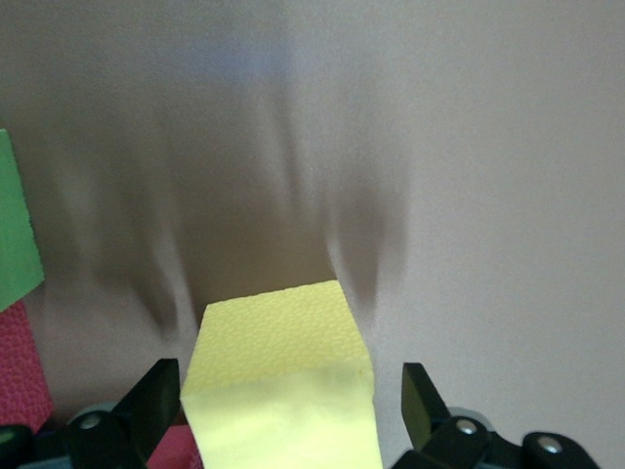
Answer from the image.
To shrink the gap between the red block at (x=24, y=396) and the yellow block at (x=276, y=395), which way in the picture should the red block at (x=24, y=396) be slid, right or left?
right
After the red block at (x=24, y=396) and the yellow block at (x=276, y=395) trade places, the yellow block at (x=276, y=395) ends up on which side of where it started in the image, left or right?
left
